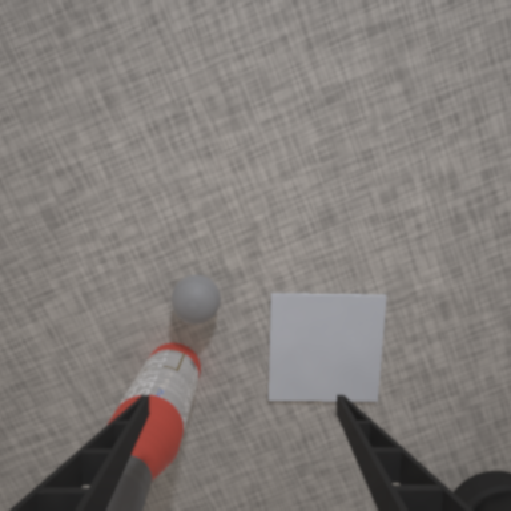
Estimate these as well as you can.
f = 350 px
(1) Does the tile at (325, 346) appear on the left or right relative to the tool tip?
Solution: Right
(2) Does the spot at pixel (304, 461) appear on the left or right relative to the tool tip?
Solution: Right
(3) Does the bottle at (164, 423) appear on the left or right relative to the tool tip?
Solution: Left
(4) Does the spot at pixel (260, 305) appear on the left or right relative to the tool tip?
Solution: Right
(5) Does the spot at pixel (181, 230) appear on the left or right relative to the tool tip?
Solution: Left
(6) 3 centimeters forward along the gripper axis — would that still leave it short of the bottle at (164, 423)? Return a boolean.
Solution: True
